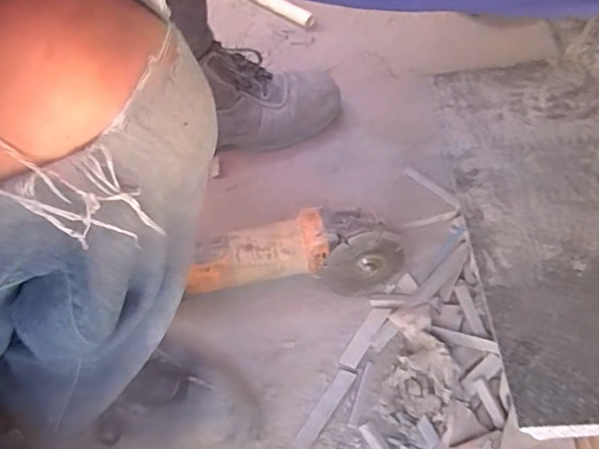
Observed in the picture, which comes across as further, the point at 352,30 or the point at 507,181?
the point at 352,30

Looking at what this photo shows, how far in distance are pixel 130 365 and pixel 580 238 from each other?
453 mm

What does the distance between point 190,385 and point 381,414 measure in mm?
208

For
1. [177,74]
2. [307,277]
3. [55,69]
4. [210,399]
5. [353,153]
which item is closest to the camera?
[55,69]

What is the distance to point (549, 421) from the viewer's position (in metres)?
0.440

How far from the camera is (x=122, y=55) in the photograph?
0.725 ft

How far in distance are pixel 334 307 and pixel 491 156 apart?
10.68 inches

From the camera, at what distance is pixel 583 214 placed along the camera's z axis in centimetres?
59.8

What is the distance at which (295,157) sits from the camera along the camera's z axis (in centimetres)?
78.8

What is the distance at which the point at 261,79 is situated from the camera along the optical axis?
0.752 metres

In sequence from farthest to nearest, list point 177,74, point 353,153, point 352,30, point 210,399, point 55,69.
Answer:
point 352,30, point 353,153, point 210,399, point 177,74, point 55,69

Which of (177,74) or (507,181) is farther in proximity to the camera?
(507,181)

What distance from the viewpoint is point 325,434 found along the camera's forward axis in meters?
0.586

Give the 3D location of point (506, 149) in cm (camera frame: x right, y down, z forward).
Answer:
(25.8, -9.3, 69.9)

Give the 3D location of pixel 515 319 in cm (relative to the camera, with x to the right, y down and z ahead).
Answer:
(19.9, 8.7, 51.2)

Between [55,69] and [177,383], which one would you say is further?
[177,383]

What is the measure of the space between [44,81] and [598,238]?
0.543 m

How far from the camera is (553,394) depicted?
1.493ft

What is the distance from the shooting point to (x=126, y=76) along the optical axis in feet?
0.729

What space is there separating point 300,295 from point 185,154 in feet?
1.447

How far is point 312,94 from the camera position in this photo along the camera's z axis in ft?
2.515

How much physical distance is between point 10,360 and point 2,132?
293 millimetres

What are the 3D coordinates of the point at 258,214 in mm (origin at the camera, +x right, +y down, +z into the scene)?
(-56, -13, 757)
